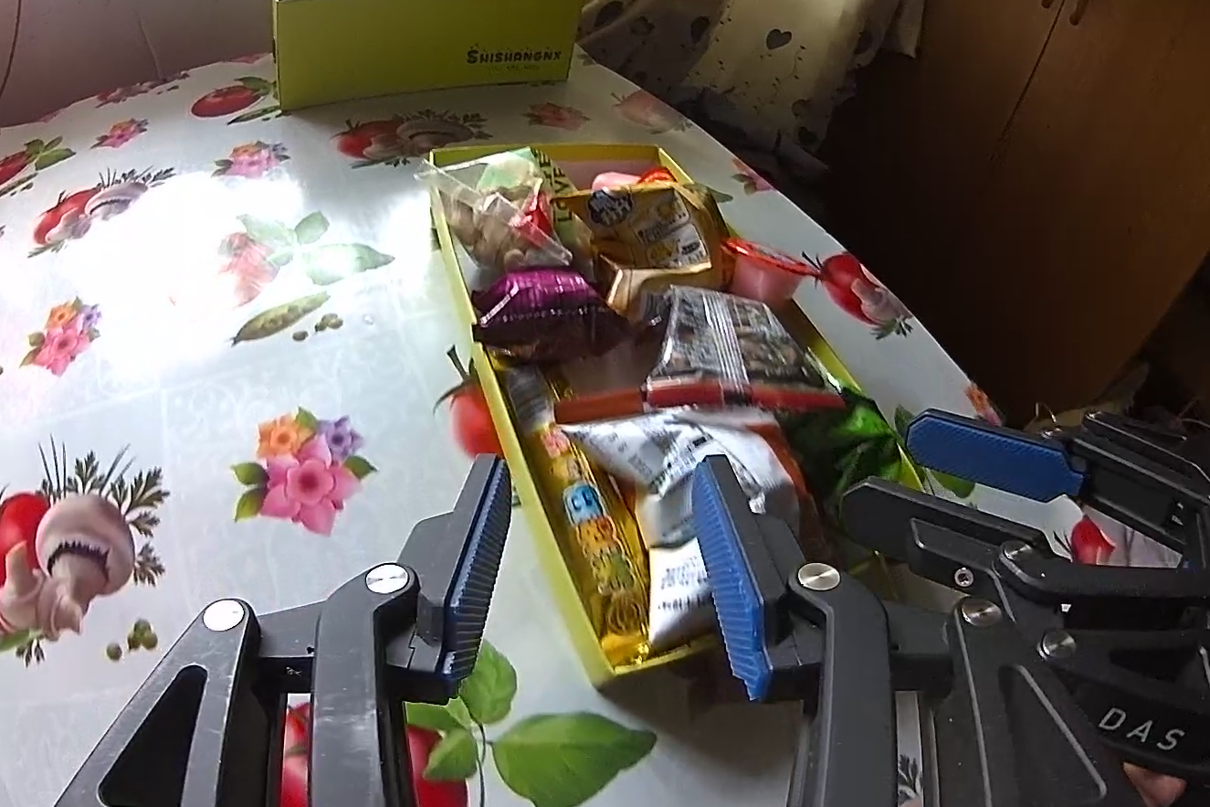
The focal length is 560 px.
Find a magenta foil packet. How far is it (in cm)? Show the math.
Pixel: (536, 314)
Edges: (477, 316), (616, 313)
Span in the image = √((616 - 477)² + (316 - 313)²) = 139 px
Real span ≈ 5.5 cm
Depth = focal length · real span / span in the image = 560 · 5.5 / 139 = 22.2 cm
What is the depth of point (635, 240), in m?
0.27
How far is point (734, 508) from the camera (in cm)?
9.8
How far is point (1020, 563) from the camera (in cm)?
8.3
